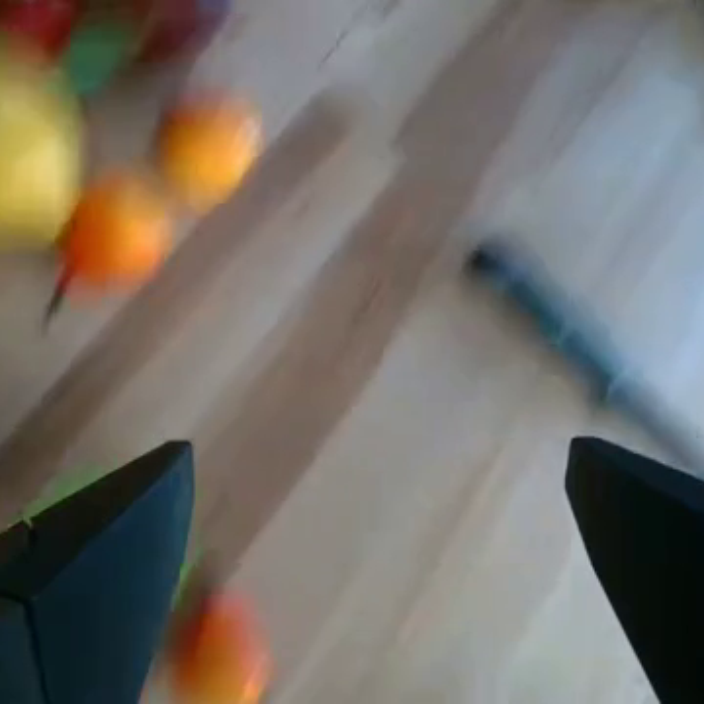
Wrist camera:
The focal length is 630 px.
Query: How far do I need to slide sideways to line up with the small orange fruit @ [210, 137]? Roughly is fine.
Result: Maybe 2 in to the left.
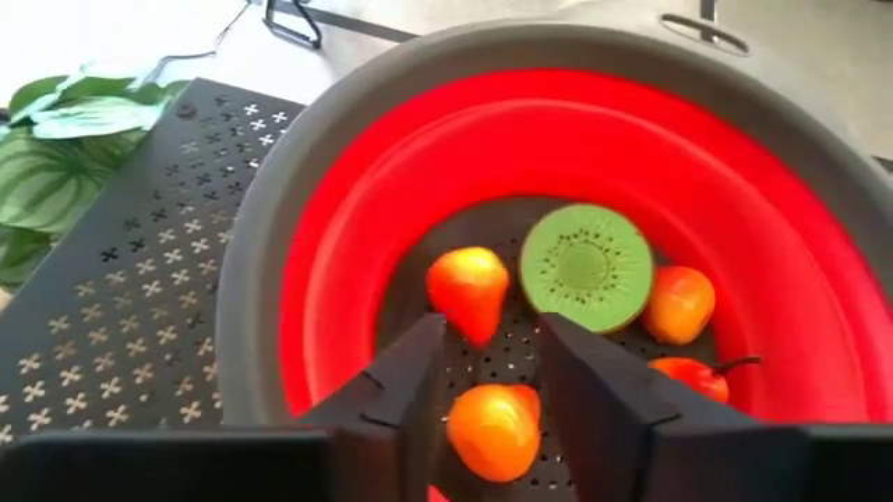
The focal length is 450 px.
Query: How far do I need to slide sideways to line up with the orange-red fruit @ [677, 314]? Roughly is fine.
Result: Maybe 3 in to the right.
